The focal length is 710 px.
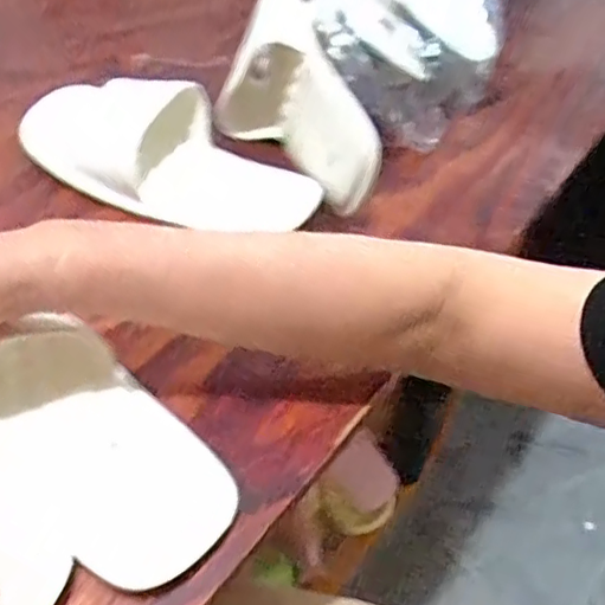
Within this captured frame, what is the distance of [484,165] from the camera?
0.56 m

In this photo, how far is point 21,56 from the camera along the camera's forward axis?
2.039ft

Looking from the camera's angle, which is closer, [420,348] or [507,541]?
[420,348]

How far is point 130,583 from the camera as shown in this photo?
317 mm

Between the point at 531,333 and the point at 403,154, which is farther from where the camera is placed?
the point at 403,154

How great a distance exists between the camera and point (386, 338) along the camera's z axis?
0.36 meters

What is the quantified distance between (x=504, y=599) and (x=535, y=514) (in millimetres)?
146

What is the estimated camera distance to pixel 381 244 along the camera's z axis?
0.36 m

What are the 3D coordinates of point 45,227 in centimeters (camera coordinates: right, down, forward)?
(-12.3, -3.6, 34.3)

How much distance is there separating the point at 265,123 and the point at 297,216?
0.422 ft

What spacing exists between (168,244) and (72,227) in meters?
0.05

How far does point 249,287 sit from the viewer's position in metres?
0.35

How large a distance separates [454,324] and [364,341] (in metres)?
0.05

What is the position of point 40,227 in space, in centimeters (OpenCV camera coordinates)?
(-12.5, -3.6, 34.2)

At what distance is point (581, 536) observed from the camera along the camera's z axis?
1.06 m

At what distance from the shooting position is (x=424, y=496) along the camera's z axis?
106.4 centimetres

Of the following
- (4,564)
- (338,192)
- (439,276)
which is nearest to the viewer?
(4,564)

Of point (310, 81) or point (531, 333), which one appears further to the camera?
point (310, 81)

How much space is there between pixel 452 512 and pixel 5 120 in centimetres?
82.5

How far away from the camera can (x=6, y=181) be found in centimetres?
50.8

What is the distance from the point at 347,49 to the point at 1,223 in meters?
0.27

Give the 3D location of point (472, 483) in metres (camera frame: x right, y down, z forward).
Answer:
(0.254, 0.270, 1.060)

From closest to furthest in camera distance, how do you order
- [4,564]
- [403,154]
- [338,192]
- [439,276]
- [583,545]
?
[4,564] < [439,276] < [338,192] < [403,154] < [583,545]
